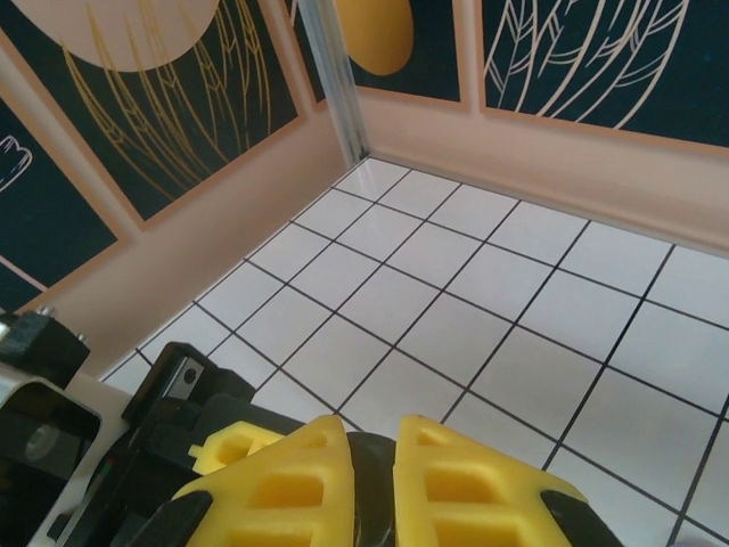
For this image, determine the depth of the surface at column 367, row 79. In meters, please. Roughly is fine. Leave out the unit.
0.76

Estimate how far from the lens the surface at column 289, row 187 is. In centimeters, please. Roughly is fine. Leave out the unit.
80

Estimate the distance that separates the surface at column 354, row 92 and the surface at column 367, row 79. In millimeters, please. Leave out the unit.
45

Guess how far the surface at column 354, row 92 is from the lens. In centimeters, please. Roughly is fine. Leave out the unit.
80

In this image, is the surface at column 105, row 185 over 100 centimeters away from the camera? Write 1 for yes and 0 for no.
0

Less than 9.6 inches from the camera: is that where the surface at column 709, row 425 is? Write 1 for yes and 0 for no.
0

